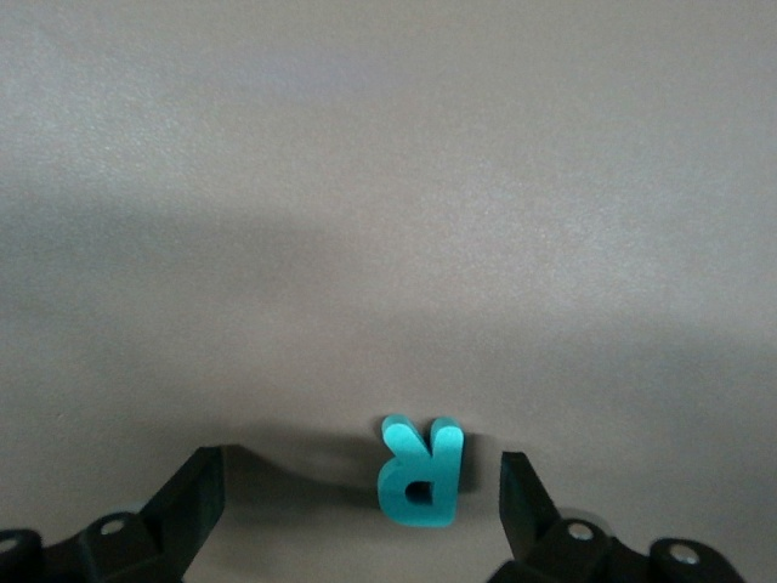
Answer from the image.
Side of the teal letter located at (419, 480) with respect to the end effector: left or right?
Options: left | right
right
